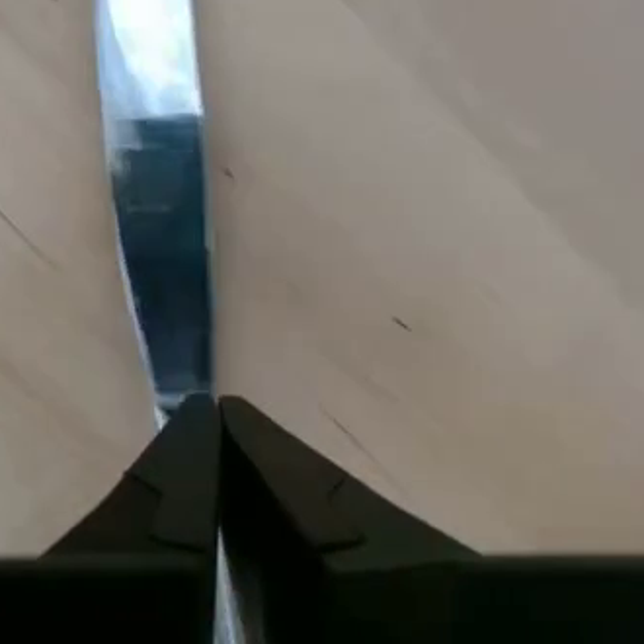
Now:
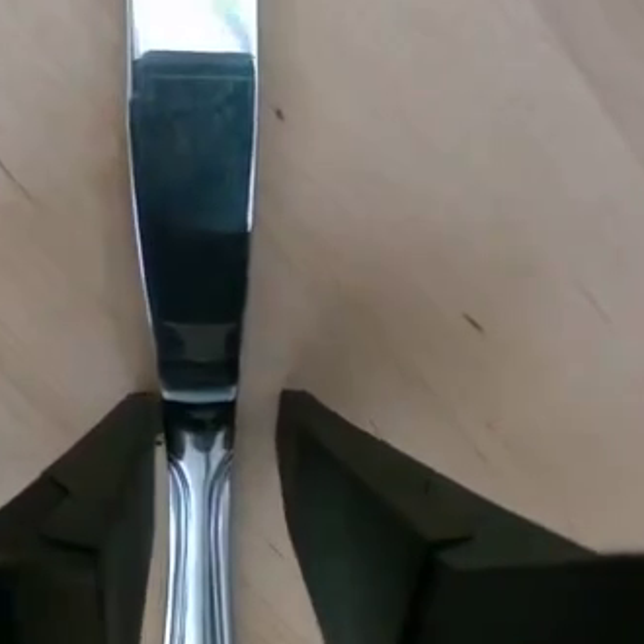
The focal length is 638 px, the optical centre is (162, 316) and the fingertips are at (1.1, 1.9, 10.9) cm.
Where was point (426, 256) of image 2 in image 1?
[354, 274]
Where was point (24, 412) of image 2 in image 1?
[51, 427]
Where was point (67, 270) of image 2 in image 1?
[74, 309]
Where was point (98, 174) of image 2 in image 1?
[90, 232]
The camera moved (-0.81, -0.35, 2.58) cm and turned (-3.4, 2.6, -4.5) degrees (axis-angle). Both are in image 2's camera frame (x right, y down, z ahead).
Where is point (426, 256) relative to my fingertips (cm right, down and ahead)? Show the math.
Same point in image 1: (354, 274)
Lens distortion: small
Corrected for the turn = (354, 274) rotated by (3.4, -2.6, 4.5) degrees = (328, 251)
Parallax in x = 328 − 426 = -98 px
Pixels from centre = 328 − 162 = 166 px
Depth = (focal length × move right − pixels from centre × move ahead) ÷ parallax = (638 × (-0.81) − 166 × 2.58) ÷ (-98) = (-516.78 − 428.28) ÷ (-98) = -945.06 ÷ (-98) = 9.6 cm
Right of the camera = (x − centre x) × depth ÷ focal length = (426 − 162) × 9.6 ÷ 638 = 4.0 cm
Down from the camera = (y − centre y) × depth ÷ focal length = (256 − 316) × 9.6 ÷ 638 = -0.9 cm
Offset = (right, down, depth) − fingertips = (4.0, -0.9, 9.6) − (1.1, 1.9, 10.9) = (2.9, -2.8, -1.3) cm
Between the fingers? no
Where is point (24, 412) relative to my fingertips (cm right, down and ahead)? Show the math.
Same point in image 1: (51, 427)
Lens distortion: small
Corrected for the turn = (51, 427) rotated by (3.4, -2.6, 4.5) degrees = (15, 379)
Parallax in y = 379 − 412 = -33 px
Pixels from centre = 379 − 316 = 63 px
Depth = (focal length × move down − pixels from centre × move ahead) ÷ parallax = (638 × (-0.35) − 63 × 2.58) ÷ (-33) = (-223.3 − 162.54) ÷ (-33) = -385.84 ÷ (-33) = 11.7 cm
Right of the camera = (x − centre x) × depth ÷ focal length = (24 − 162) × 11.7 ÷ 638 = -2.5 cm
Down from the camera = (y − centre y) × depth ÷ focal length = (412 − 316) × 11.7 ÷ 638 = 1.8 cm
Offset = (right, down, depth) − fingertips = (-2.5, 1.8, 11.7) − (1.1, 1.9, 10.9) = (-3.6, -0.1, 0.8) cm
Between the fingers? maybe
